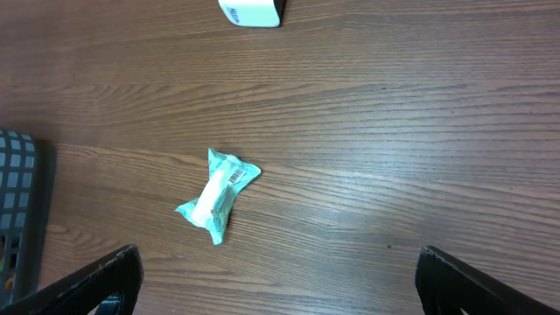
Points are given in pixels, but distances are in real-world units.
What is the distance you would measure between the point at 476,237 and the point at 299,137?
0.795 feet

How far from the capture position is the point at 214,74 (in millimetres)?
466

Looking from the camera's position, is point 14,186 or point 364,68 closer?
point 364,68

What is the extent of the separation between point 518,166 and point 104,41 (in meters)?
0.71

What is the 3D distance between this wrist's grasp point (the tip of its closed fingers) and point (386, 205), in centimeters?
29.4

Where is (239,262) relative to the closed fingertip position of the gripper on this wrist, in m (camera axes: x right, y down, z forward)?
(-0.055, 0.121, 0.319)

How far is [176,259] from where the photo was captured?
451 millimetres

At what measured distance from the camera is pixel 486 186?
12.61 inches

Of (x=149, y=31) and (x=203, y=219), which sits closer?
(x=203, y=219)

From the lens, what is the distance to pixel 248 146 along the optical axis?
43.0cm

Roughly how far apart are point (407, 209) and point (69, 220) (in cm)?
59.9

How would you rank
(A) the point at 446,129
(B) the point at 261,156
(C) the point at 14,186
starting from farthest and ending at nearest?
(C) the point at 14,186 > (B) the point at 261,156 > (A) the point at 446,129

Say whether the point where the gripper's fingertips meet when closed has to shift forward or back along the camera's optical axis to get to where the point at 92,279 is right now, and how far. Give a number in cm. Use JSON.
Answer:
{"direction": "back", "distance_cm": 2.4}

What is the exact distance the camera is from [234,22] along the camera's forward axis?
1.469ft

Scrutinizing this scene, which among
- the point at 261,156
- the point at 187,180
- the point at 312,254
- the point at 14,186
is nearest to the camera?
the point at 312,254

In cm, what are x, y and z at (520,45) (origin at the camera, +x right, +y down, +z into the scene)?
(28.0, -12.8, 32.4)

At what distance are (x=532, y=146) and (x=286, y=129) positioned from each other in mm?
288

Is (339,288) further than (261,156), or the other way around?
(261,156)

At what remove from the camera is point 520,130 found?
1.034 feet

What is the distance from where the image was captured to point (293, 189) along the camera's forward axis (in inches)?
15.67

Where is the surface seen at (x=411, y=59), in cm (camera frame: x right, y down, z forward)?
(17.3, -12.4, 36.3)

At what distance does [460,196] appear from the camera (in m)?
0.33

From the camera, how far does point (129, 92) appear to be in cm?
52.8

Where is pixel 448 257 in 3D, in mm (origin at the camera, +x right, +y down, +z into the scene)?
(49, 29, 81)

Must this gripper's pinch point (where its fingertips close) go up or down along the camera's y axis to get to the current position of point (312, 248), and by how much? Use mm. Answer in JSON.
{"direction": "down", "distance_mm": 88}

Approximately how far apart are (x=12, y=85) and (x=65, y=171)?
0.965 ft

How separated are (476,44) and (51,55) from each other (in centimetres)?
80.1
